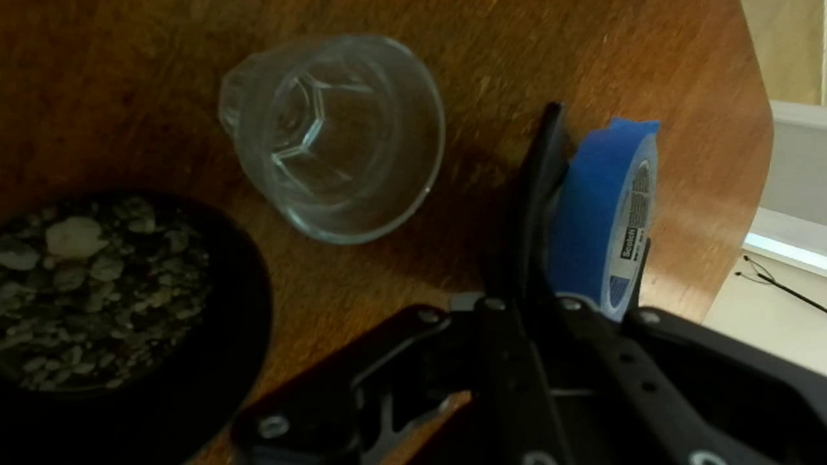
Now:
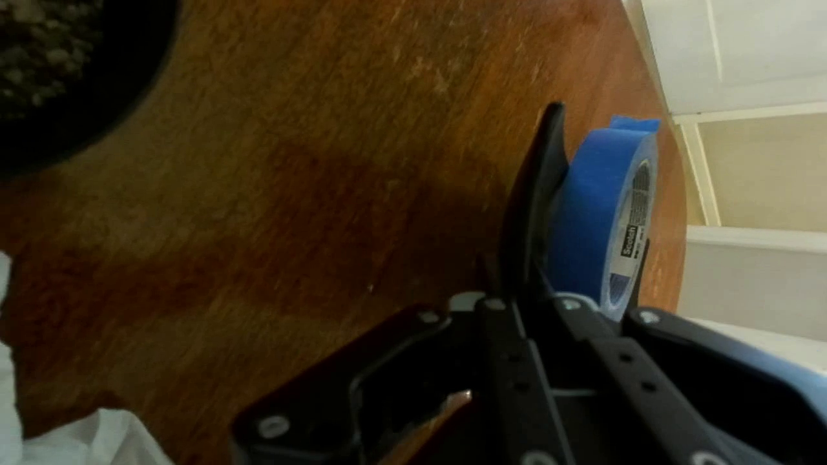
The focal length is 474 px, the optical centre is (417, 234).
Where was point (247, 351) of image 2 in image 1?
hidden
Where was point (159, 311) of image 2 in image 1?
hidden
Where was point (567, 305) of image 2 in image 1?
on the gripper
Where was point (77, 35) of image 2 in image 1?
[192, 299]
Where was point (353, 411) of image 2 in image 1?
on the gripper
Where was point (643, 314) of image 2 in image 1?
on the gripper
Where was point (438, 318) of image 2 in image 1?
on the gripper
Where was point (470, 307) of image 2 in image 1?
on the gripper
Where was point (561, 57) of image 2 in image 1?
[635, 95]
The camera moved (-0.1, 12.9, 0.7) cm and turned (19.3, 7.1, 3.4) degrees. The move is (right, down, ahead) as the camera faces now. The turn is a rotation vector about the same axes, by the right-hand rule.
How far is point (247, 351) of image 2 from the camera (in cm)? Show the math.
In image 1: hidden, so can't triangulate
Estimated depth ≈ 17.1 cm
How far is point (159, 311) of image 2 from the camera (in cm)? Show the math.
In image 1: hidden, so can't triangulate
Estimated depth ≈ 14.9 cm
